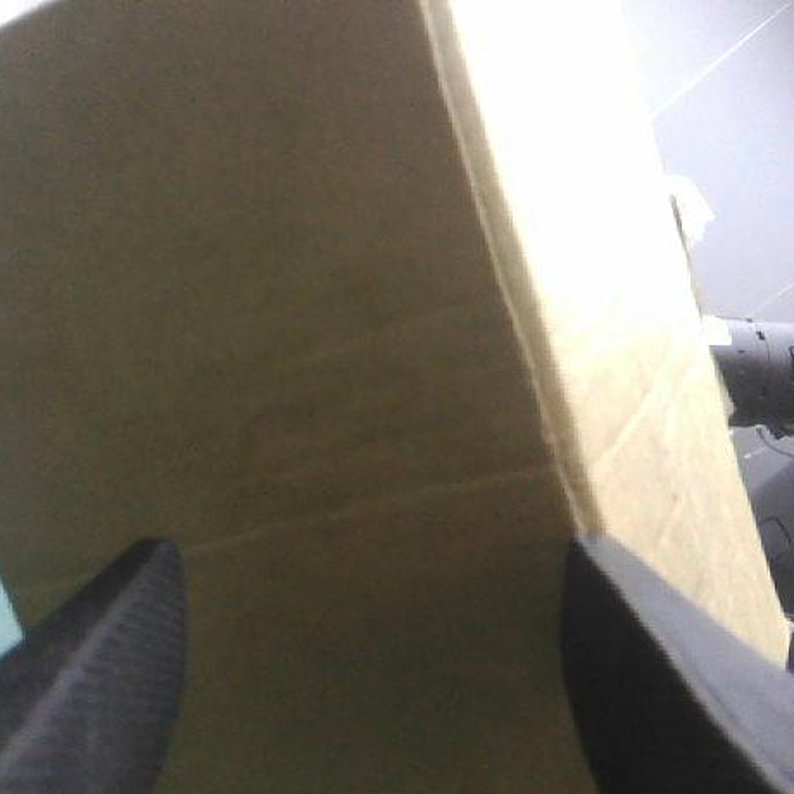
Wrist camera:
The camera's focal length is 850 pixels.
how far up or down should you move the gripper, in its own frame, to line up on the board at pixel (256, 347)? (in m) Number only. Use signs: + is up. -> 0.031
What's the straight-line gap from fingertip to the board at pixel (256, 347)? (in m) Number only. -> 0.040
